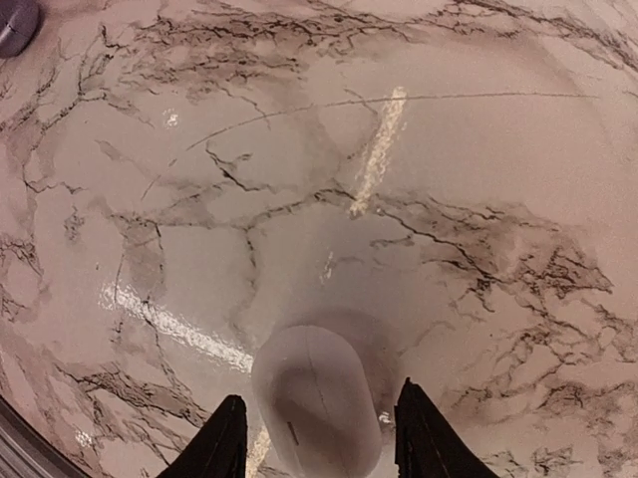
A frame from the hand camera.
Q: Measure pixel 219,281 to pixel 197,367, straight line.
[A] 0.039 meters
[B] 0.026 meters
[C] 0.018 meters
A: A
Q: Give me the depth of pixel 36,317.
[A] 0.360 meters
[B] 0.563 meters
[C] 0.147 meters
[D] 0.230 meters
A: C
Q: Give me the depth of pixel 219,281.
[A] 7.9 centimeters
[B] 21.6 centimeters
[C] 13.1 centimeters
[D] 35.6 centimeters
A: C
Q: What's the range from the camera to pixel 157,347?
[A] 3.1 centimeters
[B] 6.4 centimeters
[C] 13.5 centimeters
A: C
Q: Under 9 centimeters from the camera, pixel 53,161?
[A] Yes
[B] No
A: B
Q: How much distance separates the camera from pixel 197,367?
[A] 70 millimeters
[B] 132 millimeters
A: B
